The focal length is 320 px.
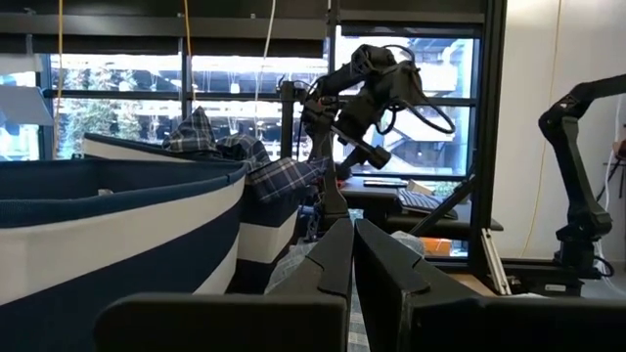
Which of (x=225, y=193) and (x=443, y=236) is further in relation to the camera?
(x=443, y=236)

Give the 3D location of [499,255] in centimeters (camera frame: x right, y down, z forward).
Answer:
(44.9, 18.8, 77.0)

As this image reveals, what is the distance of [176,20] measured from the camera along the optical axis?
2462mm

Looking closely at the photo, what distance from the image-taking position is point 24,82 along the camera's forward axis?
266.5cm

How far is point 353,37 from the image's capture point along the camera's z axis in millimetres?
2771

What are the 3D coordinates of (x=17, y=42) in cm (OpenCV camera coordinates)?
(-244.7, -111.9, 257.5)

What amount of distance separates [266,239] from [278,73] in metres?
2.514

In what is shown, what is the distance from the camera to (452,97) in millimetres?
2997

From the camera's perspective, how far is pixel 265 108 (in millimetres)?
2863

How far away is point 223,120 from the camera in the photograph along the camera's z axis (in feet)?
9.539

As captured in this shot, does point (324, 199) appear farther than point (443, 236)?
No

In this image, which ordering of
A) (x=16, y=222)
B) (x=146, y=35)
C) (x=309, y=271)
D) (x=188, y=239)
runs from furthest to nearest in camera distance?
(x=146, y=35) → (x=188, y=239) → (x=16, y=222) → (x=309, y=271)

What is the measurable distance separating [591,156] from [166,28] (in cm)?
361.2

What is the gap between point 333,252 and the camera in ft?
0.254

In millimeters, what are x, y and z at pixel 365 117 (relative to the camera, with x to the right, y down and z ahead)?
(86, -107, 552)

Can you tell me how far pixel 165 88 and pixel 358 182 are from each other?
7.665ft

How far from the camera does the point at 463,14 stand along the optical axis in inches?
103.47

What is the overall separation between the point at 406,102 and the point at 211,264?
39.2cm

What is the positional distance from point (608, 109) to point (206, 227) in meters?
3.451

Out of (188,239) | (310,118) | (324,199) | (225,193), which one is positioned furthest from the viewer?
(324,199)

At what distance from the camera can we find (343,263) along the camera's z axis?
71mm

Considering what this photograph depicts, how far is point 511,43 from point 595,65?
0.690 meters

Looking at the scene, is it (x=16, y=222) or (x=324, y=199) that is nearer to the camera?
(x=16, y=222)
